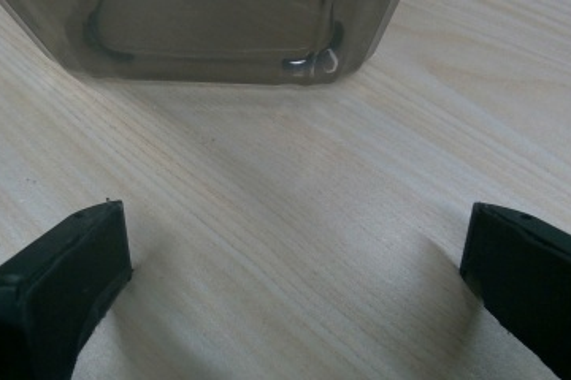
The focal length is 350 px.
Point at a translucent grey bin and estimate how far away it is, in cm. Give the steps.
Location: (240, 41)
Edges: (37, 41), (378, 41)
Apparent size = 378 - 37 = 341 px
Physical size ≈ 13.8 cm
Distance from the camera = focal length × physical size / apparent size = 350 × 13.8 / 341 = 14.2 cm
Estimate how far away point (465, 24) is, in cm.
14.5
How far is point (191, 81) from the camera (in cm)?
13.1
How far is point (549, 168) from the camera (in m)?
0.11
